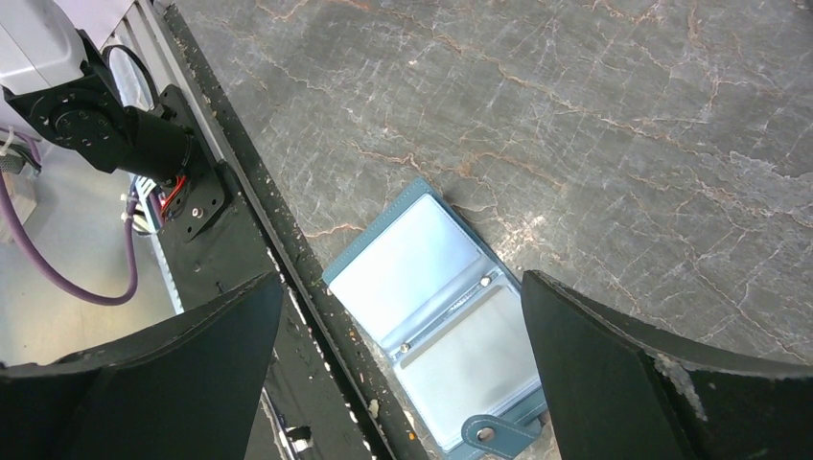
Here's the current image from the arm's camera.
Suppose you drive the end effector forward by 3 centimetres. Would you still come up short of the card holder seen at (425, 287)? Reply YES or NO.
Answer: YES
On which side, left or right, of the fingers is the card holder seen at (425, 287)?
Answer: right
